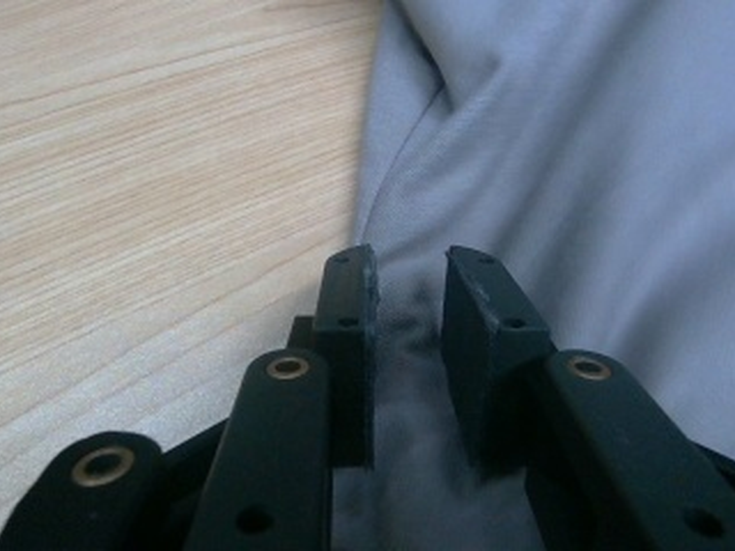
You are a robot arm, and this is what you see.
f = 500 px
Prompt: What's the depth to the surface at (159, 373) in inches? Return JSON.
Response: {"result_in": 4.3}

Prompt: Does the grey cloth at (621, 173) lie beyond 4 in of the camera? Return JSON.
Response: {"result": true}

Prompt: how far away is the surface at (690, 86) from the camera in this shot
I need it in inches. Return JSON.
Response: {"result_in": 5.7}

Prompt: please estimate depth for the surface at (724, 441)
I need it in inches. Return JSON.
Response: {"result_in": 3.5}

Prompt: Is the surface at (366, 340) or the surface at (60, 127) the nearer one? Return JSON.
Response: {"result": "surface at (366, 340)"}

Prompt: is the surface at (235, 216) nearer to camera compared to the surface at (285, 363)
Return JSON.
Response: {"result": false}

